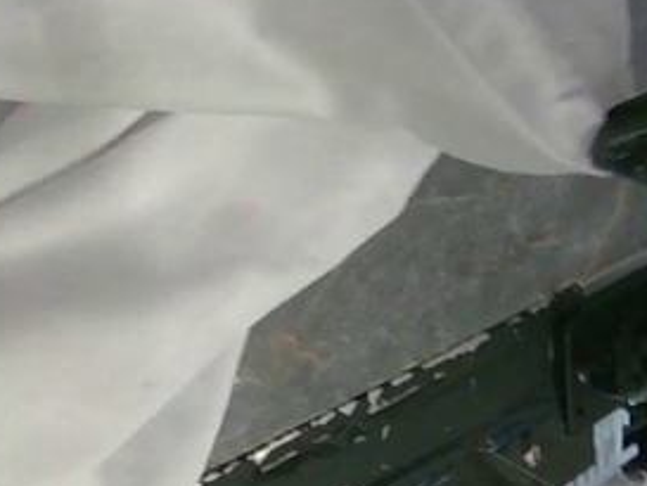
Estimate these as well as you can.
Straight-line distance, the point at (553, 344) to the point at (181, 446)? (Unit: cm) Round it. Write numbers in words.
Twenty-five centimetres
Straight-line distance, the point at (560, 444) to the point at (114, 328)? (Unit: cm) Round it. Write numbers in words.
Thirty-two centimetres
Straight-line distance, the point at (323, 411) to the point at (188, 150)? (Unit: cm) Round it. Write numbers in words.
Fifteen centimetres
